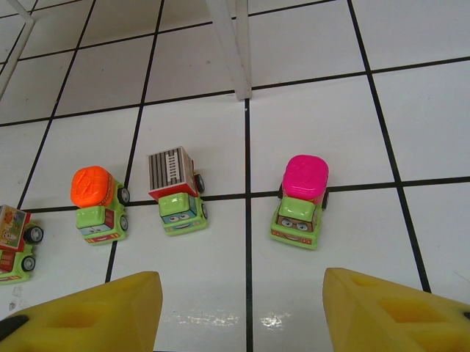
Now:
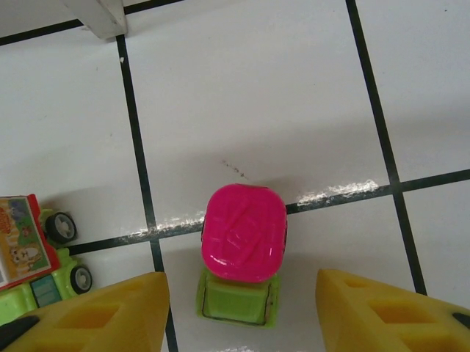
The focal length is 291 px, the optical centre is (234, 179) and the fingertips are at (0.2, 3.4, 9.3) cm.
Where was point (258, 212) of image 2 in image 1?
[314, 164]
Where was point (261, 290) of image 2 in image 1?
[311, 202]
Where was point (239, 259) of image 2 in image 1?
[302, 182]
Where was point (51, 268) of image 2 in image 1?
[195, 194]
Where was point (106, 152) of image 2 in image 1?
[228, 152]
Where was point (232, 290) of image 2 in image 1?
[296, 201]
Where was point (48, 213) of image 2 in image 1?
[195, 173]
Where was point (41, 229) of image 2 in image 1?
[193, 176]
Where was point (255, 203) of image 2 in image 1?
[313, 161]
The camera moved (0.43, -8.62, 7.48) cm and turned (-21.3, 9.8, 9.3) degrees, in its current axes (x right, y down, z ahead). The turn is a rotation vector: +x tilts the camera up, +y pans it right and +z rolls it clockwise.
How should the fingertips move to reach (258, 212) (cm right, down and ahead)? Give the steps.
Match in image 1: (314, 164)
Lens distortion: small
Without the rotation = (314, 164) rotated by (21.3, -9.8, -9.3) degrees = (254, 40)
Disparity in y = 40 − 212 = -172 px
Pixels from centre = 40 − 179 = -139 px
Depth = (focal length × move down − pixels from centre × move ahead) ÷ disparity = (291 × (-8.62) − (-139) × 7.48) ÷ (-172) = (-2508.42 − (-1039.72)) ÷ (-172) = -1468.7 ÷ (-172) = 8.5 cm
Right of the camera = (x − centre x) × depth ÷ focal length = (258 − 234) × 8.5 ÷ 291 = 0.7 cm
Down from the camera = (y − centre y) × depth ÷ focal length = (212 − 179) × 8.5 ÷ 291 = 1.0 cm
From the fingertips = (right, down, depth) − fingertips = (0.7, 1.0, 8.5) − (0.2, 3.4, 9.3) = (0.5, -2.4, -0.8) cm
If I closed now, would that point be between the fingertips? no
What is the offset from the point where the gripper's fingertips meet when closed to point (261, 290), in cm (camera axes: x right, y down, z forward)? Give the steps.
Match in image 1: (311, 202)
Lens distortion: small
Without the rotation = (311, 202) rotated by (21.3, -9.8, -9.3) degrees = (255, 83)
Disparity in y = 83 − 290 = -207 px
Pixels from centre = 83 − 179 = -96 px
Depth = (focal length × move down − pixels from centre × move ahead) ÷ disparity = (291 × (-8.62) − (-96) × 7.48) ÷ (-207) = (-2508.42 − (-718.08)) ÷ (-207) = -1790.34 ÷ (-207) = 8.6 cm
Right of the camera = (x − centre x) × depth ÷ focal length = (261 − 234) × 8.6 ÷ 291 = 0.8 cm
Down from the camera = (y − centre y) × depth ÷ focal length = (290 − 179) × 8.6 ÷ 291 = 3.3 cm
From the fingertips = (right, down, depth) − fingertips = (0.8, 3.3, 8.6) − (0.2, 3.4, 9.3) = (0.6, -0.1, -0.7) cm
If I closed now, would that point be between the fingertips? yes
